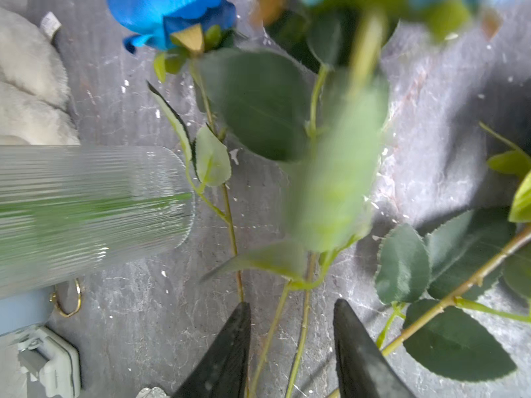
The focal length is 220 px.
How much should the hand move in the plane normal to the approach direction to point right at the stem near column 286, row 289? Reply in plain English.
The sideways and vertical offset from the gripper's axis to the stem near column 286, row 289 is 0.003 m to the left and 0.038 m down.
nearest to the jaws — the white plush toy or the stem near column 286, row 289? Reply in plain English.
Of the white plush toy and the stem near column 286, row 289, the one closer to the gripper's fingertips is the stem.
